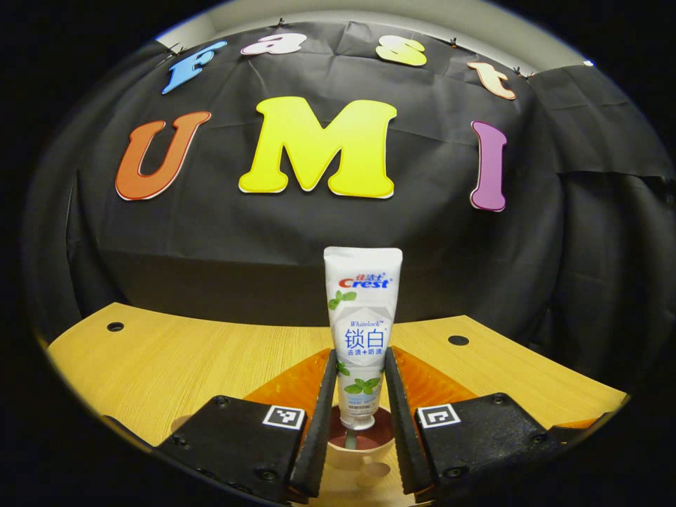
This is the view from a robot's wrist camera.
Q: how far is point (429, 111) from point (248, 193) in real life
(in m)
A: 0.527 m.
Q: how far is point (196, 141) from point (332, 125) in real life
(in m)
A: 0.331 m.
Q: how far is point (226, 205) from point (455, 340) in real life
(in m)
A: 0.598 m.
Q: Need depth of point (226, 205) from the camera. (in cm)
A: 42.4 cm.
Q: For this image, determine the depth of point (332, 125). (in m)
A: 0.439 m.
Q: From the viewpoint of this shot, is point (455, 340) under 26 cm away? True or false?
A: False.
